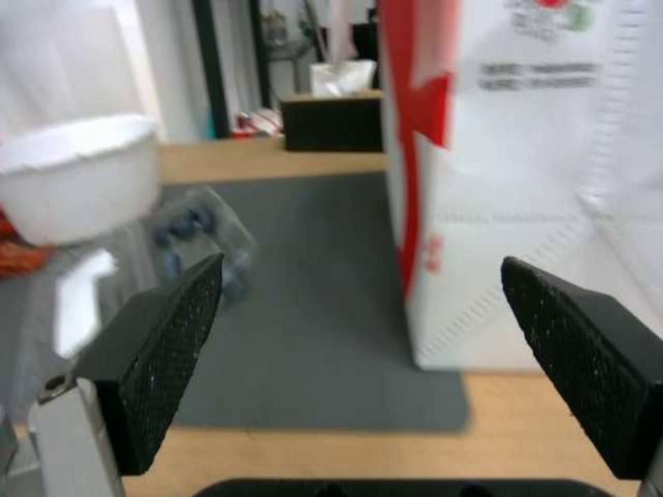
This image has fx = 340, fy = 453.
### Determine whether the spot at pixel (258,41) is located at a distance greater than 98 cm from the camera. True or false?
true

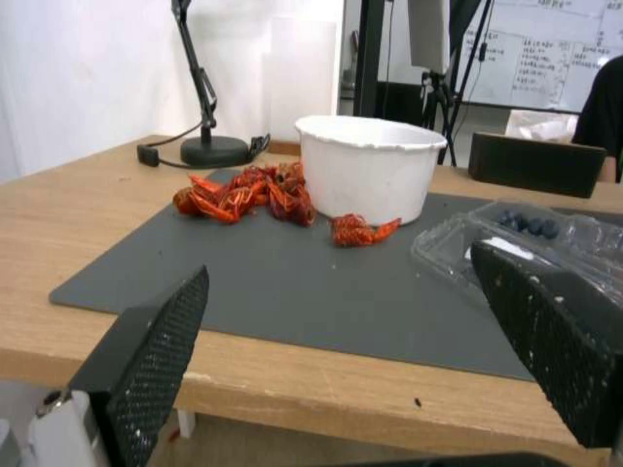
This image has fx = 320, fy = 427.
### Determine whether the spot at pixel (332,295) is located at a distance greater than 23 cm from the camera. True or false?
true

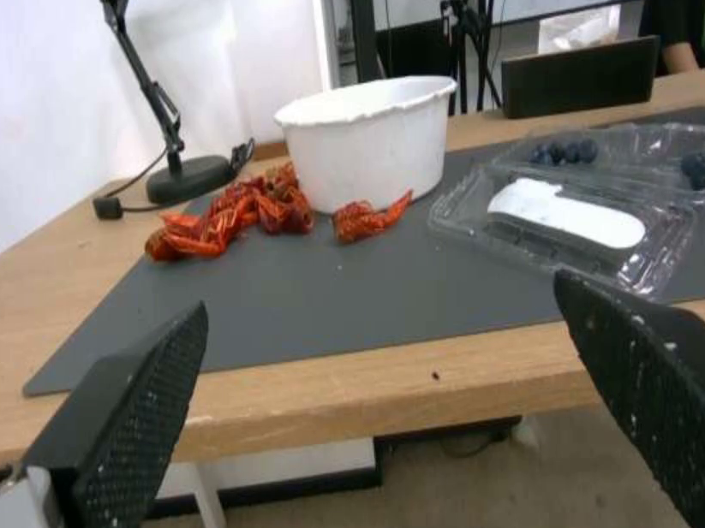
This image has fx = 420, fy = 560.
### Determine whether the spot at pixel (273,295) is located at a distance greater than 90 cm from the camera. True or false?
false

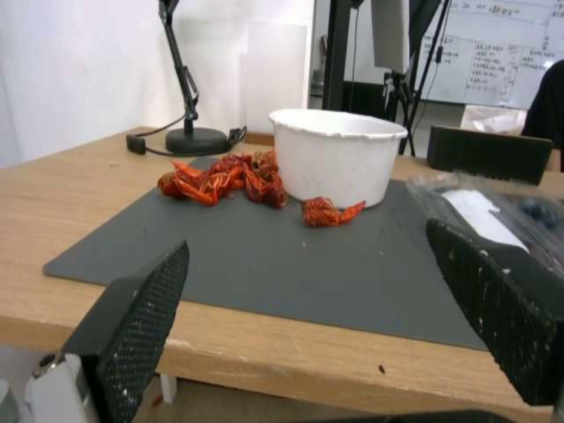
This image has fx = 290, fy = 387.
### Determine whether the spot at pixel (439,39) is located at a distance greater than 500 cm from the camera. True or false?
false

